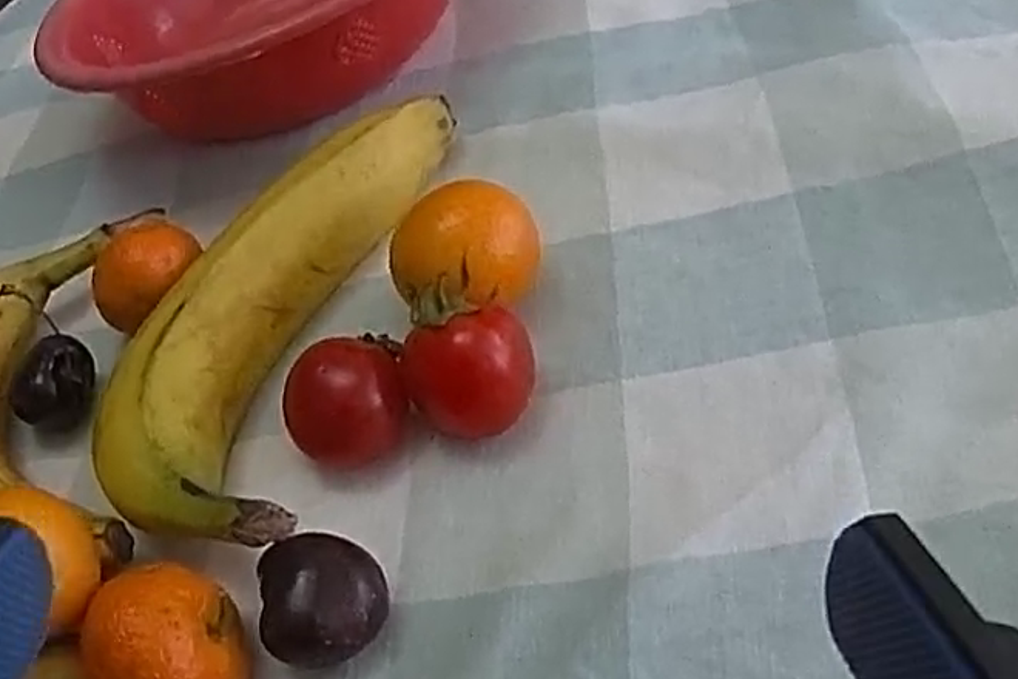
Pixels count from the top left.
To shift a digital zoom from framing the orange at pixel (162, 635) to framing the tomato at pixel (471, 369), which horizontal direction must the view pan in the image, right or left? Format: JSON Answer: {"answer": "right"}
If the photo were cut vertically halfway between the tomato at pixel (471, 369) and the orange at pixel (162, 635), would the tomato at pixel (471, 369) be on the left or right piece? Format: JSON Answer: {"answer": "right"}
